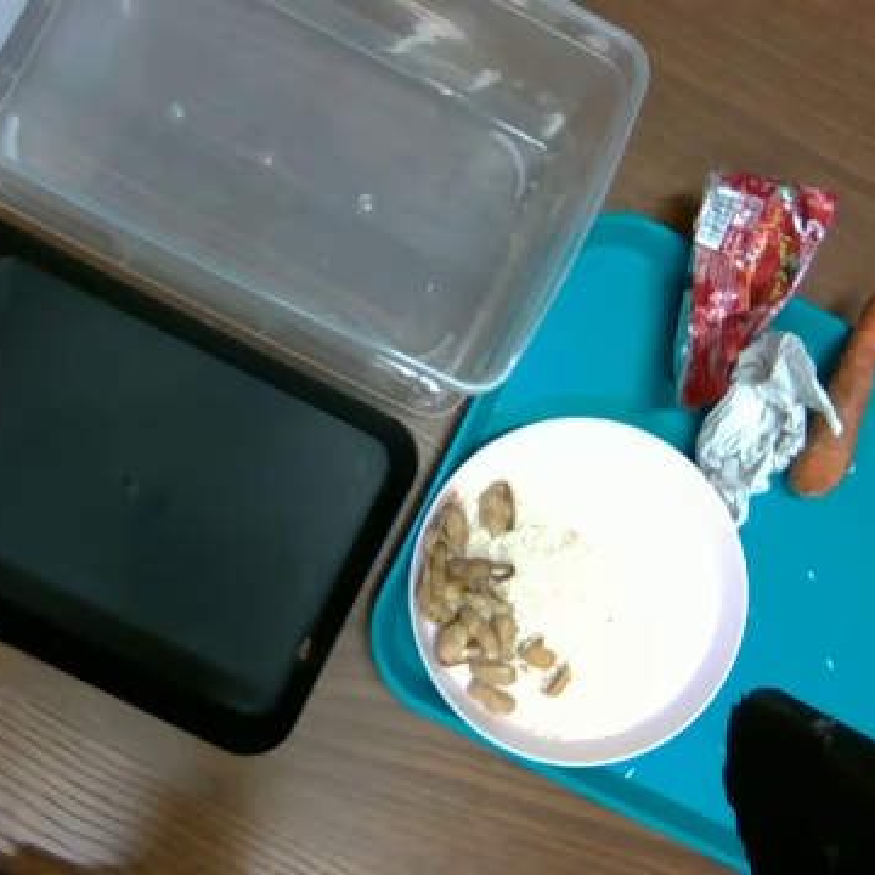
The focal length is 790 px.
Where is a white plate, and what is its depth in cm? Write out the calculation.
Position in the image: (608, 487)
Opposite edges: (580, 419), (580, 764)
Size in the image = 764 − 419 = 345 px
Real size ≈ 18.8 cm
Distance = focal length × real size ÷ size in the image = 790 × 18.8 ÷ 345 = 43.0 cm
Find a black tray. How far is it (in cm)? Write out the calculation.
Position in the image: (91, 475)
Opposite edges: (25, 650), (191, 318)
Size in the image = √((191 − 25)² + (650 − 318)²) = 371 px
Real size ≈ 20.0 cm
Distance = focal length × real size ÷ size in the image = 790 × 20.0 ÷ 371 = 42.6 cm
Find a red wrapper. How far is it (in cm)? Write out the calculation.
Position in the image: (766, 219)
Opposite edges: (716, 400), (775, 180)
Size in the image = √((775 − 716)² + (400 − 180)²) = 228 px
Real size ≈ 12.3 cm
Distance = focal length × real size ÷ size in the image = 790 × 12.3 ÷ 228 = 42.6 cm
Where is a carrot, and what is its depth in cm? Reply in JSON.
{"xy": [820, 470], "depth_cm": 43.6}
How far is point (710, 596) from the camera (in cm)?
43.8
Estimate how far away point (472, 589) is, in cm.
42.2
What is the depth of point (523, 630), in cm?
42.9
